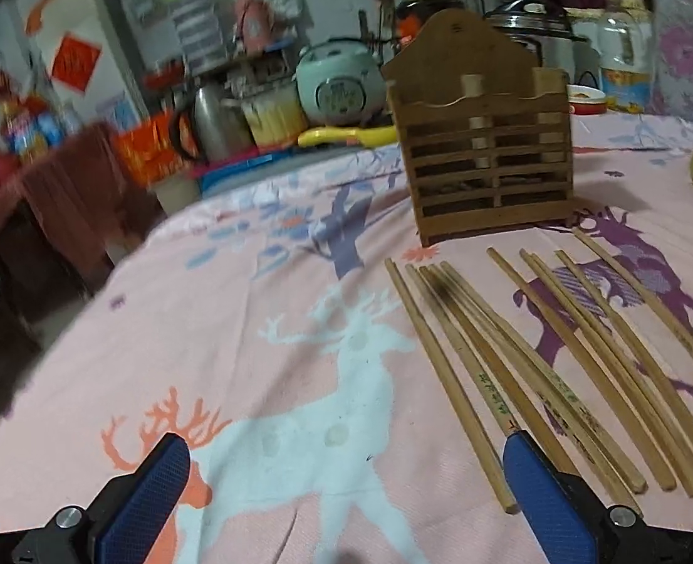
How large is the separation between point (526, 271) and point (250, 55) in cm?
203.5

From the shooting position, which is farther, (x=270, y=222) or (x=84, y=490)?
(x=270, y=222)

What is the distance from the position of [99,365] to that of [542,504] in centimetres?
34.4

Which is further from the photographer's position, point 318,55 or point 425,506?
point 318,55

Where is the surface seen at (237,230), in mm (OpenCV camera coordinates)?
(-136, -66, 468)

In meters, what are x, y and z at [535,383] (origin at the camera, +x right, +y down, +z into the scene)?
(0.095, 0.049, 0.173)

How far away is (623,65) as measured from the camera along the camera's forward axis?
535mm

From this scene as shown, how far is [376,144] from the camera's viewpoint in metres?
0.663

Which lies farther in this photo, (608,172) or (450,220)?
(608,172)

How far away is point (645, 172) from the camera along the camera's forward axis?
1.179ft

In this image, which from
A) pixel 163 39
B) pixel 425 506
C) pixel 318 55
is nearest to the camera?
pixel 425 506

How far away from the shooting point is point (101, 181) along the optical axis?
1.635 meters

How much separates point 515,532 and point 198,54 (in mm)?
2319

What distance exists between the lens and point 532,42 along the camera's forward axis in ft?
2.361

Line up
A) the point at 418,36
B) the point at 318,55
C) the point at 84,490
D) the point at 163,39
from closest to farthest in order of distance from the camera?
the point at 84,490, the point at 418,36, the point at 318,55, the point at 163,39

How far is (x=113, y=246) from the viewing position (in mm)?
1724

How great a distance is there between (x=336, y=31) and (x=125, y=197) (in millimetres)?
1581

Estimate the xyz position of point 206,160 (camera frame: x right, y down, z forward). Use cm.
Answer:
(-38.7, -34.5, 99.4)

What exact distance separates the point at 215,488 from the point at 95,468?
0.099 m

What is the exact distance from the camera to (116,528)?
59 mm

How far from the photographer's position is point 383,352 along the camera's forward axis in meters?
0.221

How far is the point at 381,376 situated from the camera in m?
0.205

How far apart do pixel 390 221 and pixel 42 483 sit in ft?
1.235
